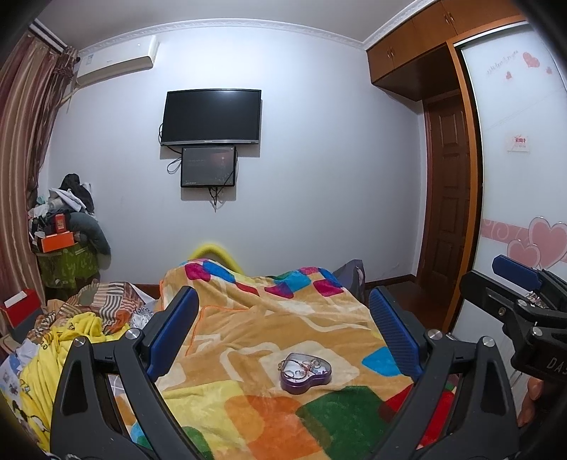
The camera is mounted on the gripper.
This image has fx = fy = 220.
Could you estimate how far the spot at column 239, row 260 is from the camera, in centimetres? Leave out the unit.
166.7
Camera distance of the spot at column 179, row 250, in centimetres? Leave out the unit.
153.7
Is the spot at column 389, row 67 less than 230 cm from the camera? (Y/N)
Y
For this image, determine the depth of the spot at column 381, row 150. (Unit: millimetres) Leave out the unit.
1801
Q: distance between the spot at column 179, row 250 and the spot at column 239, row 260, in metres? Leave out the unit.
0.483
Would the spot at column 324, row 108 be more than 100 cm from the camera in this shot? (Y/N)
Y
